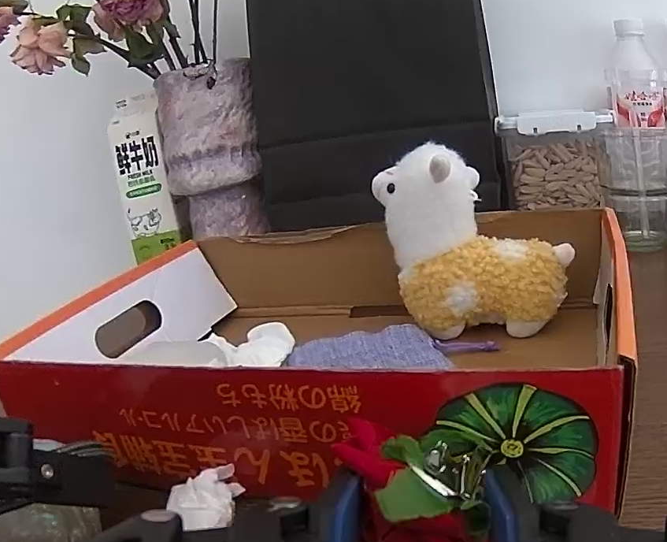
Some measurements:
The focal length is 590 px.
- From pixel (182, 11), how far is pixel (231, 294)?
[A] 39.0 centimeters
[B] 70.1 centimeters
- A
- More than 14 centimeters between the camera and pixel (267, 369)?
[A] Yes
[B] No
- A
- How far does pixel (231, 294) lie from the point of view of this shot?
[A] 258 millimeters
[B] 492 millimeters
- B
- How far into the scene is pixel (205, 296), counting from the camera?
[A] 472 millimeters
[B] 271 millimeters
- A
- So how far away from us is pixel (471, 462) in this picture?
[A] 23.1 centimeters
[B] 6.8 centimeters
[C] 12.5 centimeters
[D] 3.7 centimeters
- C
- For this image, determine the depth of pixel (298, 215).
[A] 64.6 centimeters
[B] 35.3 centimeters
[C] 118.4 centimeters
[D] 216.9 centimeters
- A
